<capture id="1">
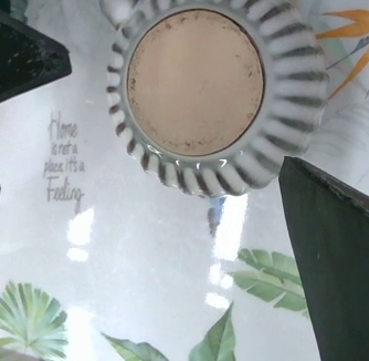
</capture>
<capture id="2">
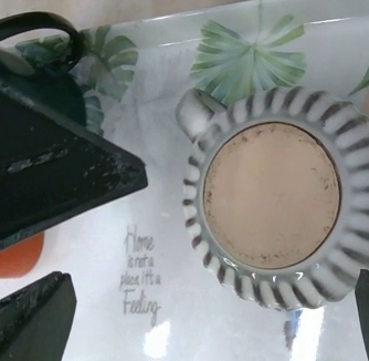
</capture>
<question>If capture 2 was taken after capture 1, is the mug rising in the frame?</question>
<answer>No.</answer>
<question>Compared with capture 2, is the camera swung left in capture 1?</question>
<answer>No.</answer>
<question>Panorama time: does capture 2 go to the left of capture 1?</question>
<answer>Yes.</answer>
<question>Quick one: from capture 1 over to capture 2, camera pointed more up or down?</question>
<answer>Up.</answer>
